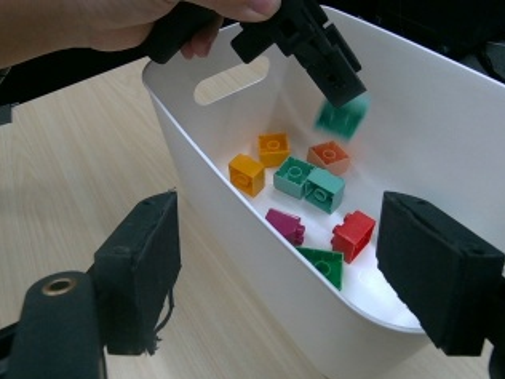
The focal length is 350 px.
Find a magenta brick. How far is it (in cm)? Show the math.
Position in the image: (286, 224)
Edge pixels: (271, 210), (302, 237)
Span in pixels = sqrt((302 - 271)^2 + (237 - 210)^2) = 41 px
Physical span ≈ 3.6 cm
Distance = focal length * physical span / span in pixels = 350 * 3.6 / 41 = 30.7 cm
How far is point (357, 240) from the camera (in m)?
0.28
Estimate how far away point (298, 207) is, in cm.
34.4
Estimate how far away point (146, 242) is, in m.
0.07
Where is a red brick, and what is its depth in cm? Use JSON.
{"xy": [353, 235], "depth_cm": 28.0}
